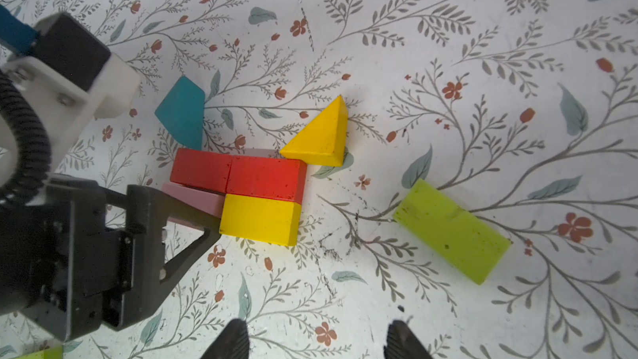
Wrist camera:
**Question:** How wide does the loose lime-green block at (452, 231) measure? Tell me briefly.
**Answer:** It's about 29 millimetres across.

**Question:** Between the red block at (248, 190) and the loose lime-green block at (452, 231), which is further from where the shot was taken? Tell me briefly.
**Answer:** I think the red block.

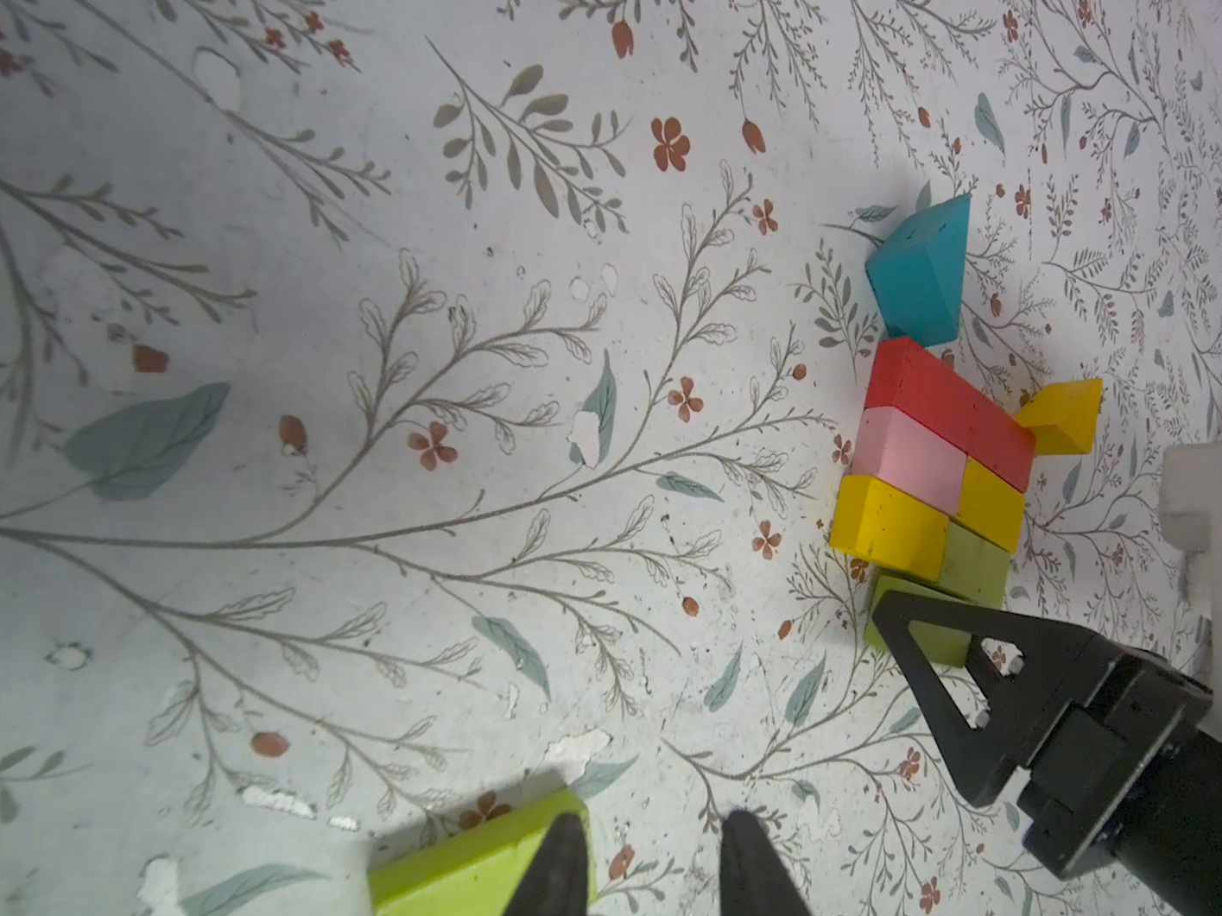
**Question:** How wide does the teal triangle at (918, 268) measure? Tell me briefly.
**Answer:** It's about 39 millimetres across.

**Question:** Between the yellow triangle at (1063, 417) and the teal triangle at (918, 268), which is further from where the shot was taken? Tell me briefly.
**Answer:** I think the yellow triangle.

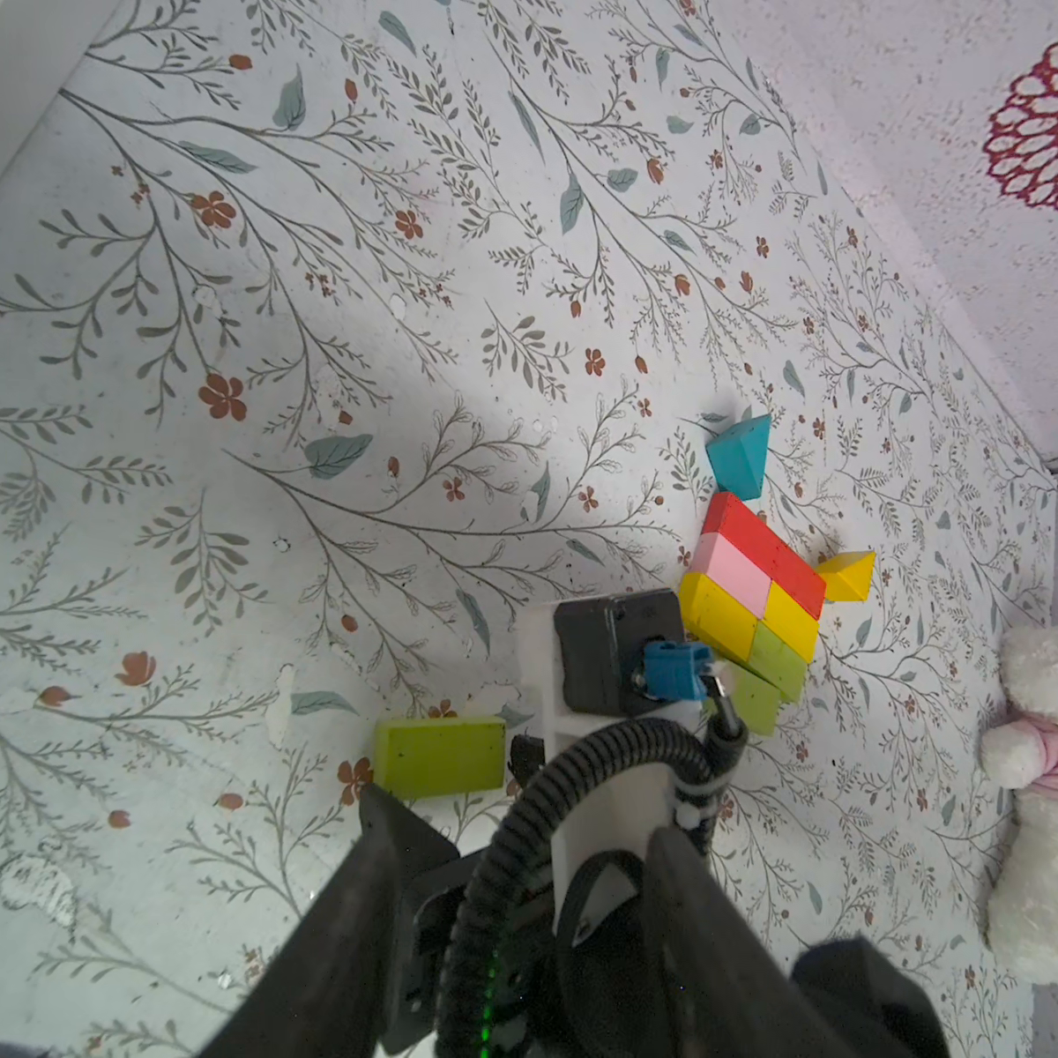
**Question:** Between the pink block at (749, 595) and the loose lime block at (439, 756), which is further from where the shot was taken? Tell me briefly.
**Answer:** I think the pink block.

